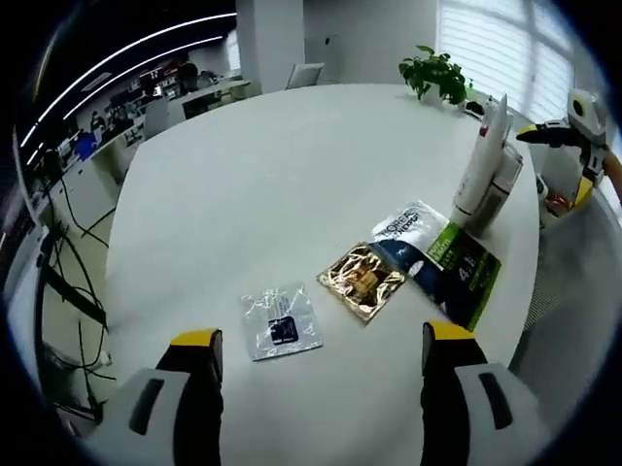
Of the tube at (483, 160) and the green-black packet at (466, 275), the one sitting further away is the green-black packet.
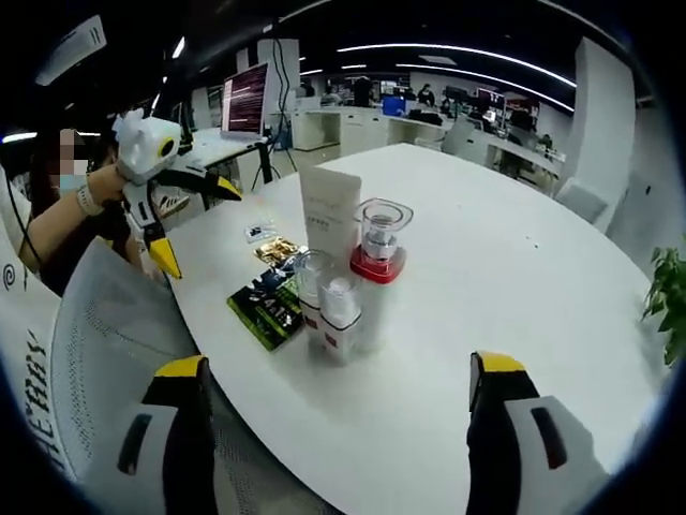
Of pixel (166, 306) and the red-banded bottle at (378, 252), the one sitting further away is pixel (166, 306).
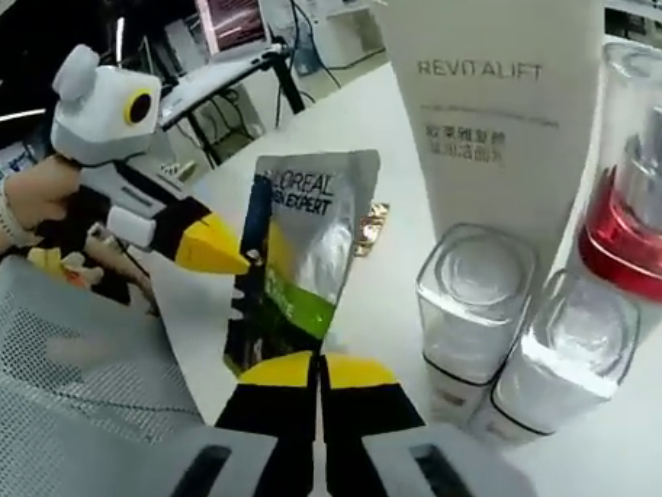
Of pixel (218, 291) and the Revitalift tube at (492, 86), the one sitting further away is pixel (218, 291).
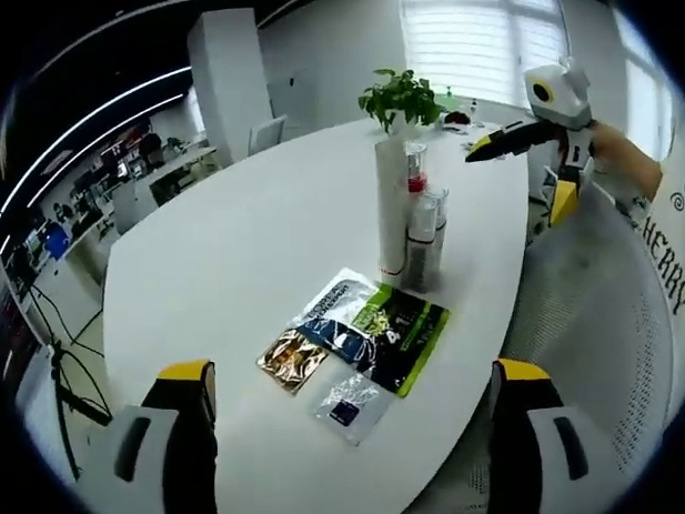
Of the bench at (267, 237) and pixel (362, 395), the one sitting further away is the bench at (267, 237).
